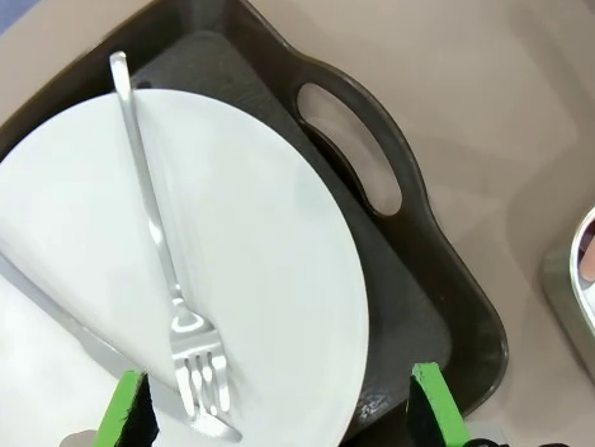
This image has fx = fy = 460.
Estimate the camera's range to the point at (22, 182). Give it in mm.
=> Around 247 mm.
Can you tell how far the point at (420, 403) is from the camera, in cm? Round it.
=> Around 13 cm.
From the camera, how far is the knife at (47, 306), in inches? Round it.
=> Around 9 in.
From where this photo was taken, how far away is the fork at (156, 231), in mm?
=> Around 234 mm.
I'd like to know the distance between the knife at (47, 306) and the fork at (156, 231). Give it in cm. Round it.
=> Around 8 cm.
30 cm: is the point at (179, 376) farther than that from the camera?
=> Nope.
